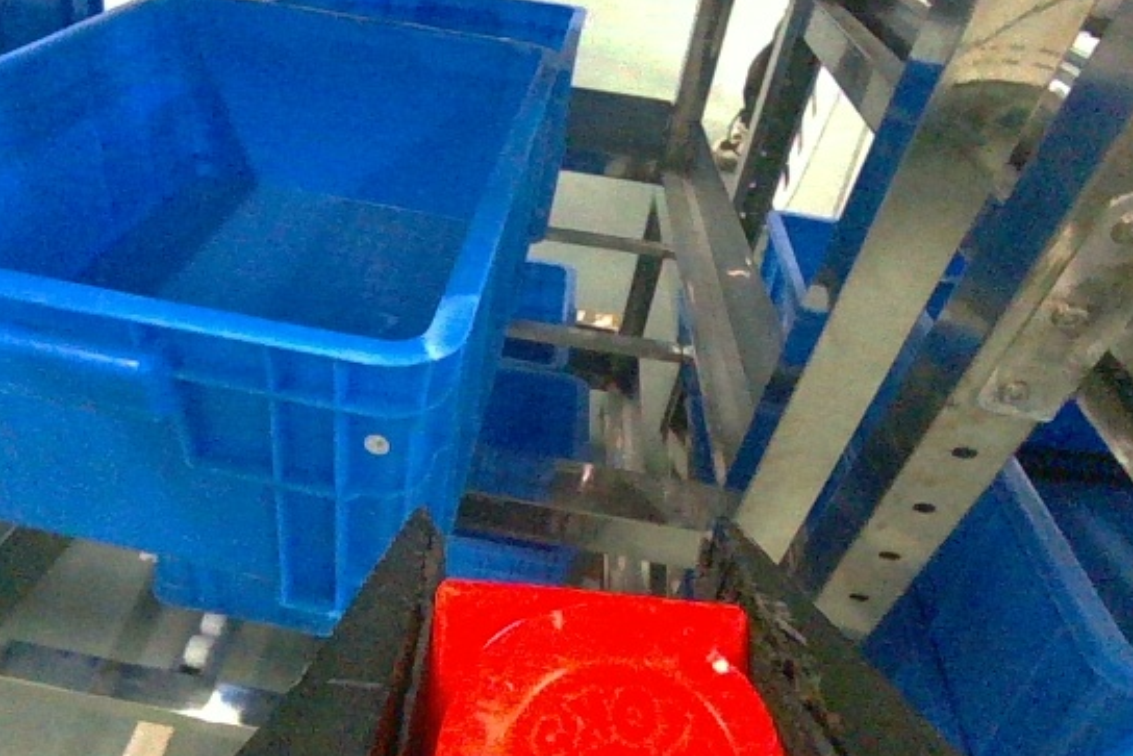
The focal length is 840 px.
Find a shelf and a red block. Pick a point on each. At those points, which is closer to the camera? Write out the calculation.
Shelf: pixel (936, 244), depth: about 32.8 cm
Red block: pixel (598, 715), depth: about 7.1 cm
Comparison: 7.1 < 32.8
Closer: red block
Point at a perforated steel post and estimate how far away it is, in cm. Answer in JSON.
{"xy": [1044, 369], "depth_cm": 39.8}
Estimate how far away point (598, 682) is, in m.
0.073
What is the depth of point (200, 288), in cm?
61.2
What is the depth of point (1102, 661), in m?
0.498
